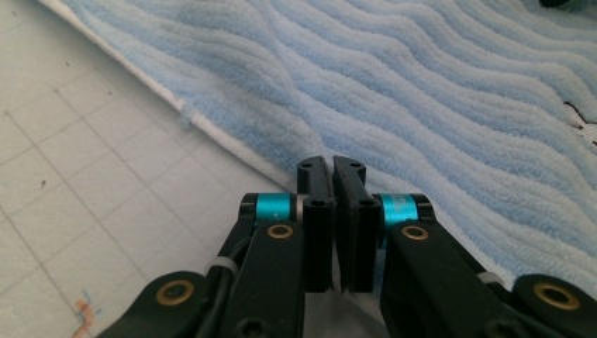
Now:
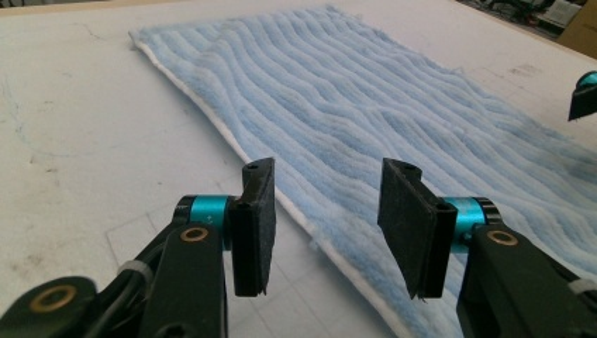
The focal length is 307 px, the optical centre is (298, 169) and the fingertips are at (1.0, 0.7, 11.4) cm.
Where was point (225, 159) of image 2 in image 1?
[68, 60]
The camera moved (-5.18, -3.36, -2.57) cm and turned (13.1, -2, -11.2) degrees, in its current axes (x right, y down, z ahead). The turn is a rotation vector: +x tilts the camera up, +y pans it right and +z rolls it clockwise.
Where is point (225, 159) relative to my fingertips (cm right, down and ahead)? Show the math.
Match in image 1: (68, 60)
Lens distortion: small
With the camera's turn undone = (68, 60) rotated by (-13.1, 2, 11.2) degrees = (115, 98)
Parallax in x = 115 - 225 = -110 px
Pixels from centre = 115 - 298 = -183 px
Depth = (focal length · move right - pixels from centre · move ahead) / parallax = (307 · (-5.18) - (-183) · (-2.57)) / (-110) = (-1590.26 - 470.31) / (-110) = -2060.57 / (-110) = 18.7 cm
Right of the camera = (x - centre x) · depth / focal length = (225 - 298) · 18.7 / 307 = -4.4 cm
Down from the camera = (y - centre y) · depth / focal length = (159 - 169) · 18.7 / 307 = -0.6 cm
From the fingertips = (right, down, depth) - fingertips = (-4.4, -0.6, 18.7) - (1.0, 0.7, 11.4) = (-5.4, -1.3, 7.3) cm
Is that point where the fingertips would close? no
